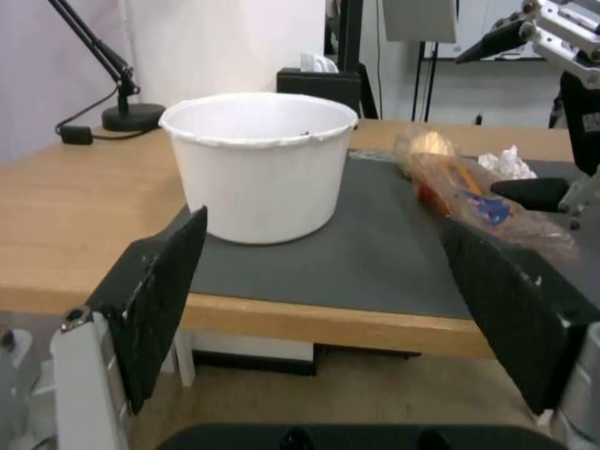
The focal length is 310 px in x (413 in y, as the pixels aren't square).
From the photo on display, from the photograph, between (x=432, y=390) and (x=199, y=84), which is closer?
(x=199, y=84)

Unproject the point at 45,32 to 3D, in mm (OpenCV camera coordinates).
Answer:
(-691, -399, 821)

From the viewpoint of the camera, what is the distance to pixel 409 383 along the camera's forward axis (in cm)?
121.0

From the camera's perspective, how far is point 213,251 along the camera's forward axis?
1.133 ft

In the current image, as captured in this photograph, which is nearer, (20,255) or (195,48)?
(20,255)

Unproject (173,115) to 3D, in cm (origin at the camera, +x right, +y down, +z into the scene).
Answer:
(-15.2, -10.2, 36.7)

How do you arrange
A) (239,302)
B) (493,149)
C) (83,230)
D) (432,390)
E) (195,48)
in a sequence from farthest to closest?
(432,390), (195,48), (493,149), (83,230), (239,302)

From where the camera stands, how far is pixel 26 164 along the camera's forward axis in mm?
526

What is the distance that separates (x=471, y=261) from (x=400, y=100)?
3.112 meters

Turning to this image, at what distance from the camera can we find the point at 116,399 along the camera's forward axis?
0.072 metres

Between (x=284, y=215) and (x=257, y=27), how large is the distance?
62.8cm

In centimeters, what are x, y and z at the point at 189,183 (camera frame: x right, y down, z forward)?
(-12.5, -3.7, 34.3)

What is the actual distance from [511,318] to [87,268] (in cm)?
36.4

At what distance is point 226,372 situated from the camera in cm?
123.8

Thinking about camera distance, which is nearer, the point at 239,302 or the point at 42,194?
the point at 239,302

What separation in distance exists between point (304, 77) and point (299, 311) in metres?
0.538

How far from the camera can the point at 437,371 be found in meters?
1.251

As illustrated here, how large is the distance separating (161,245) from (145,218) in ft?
1.097

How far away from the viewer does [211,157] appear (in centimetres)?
29.9

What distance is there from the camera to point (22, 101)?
34.65 inches

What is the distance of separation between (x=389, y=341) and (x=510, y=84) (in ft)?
10.925

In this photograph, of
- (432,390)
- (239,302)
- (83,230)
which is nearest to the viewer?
(239,302)

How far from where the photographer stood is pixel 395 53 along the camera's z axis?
2.802m
